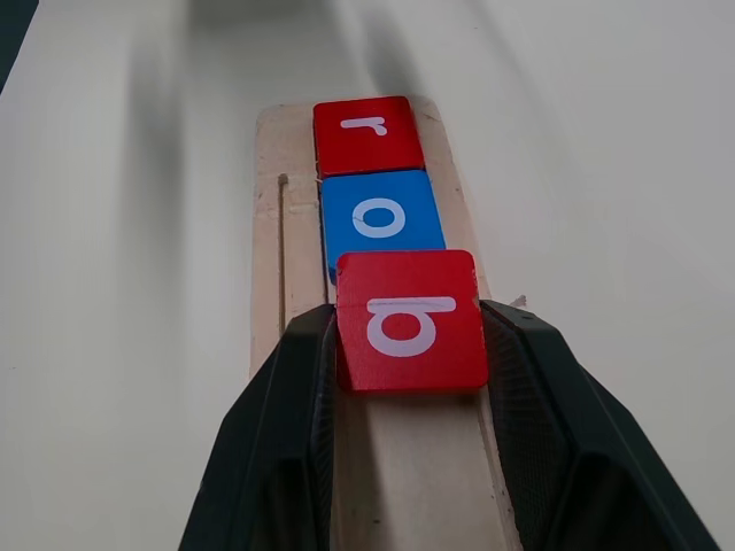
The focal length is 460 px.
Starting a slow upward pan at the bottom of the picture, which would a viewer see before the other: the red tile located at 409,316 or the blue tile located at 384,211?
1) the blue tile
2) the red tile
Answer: 2
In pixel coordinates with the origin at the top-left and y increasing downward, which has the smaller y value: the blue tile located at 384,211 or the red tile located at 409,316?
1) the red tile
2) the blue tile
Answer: 2
